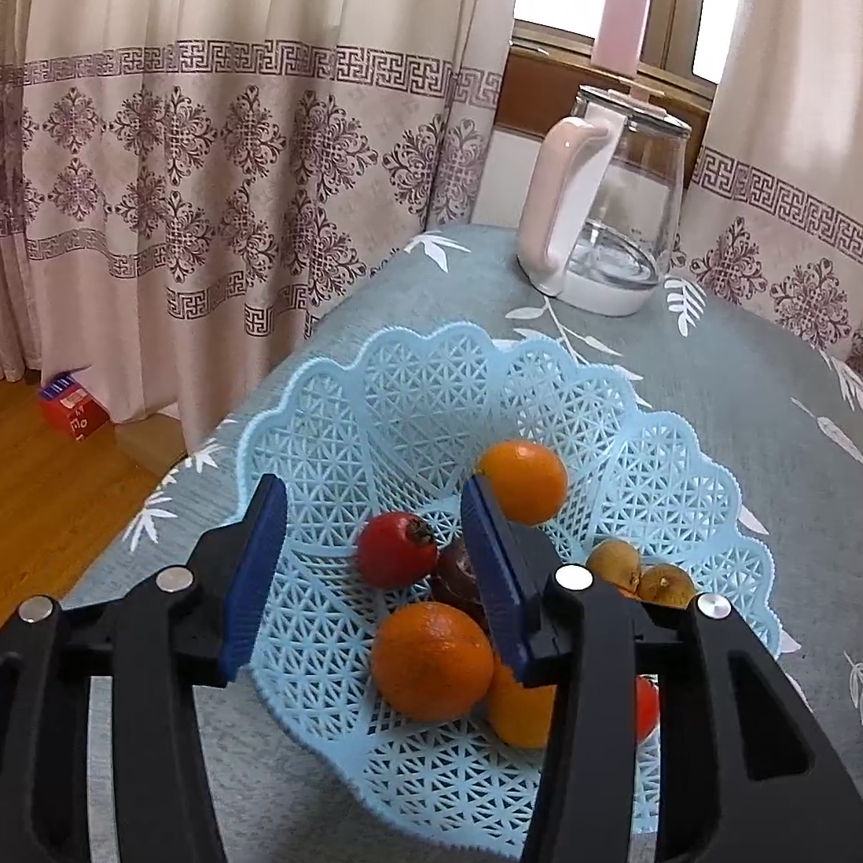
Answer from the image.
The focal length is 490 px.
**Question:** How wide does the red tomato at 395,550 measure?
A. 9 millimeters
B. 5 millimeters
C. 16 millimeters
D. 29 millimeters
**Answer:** D.

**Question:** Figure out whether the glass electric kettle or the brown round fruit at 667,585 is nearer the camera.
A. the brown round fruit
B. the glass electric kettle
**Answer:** A.

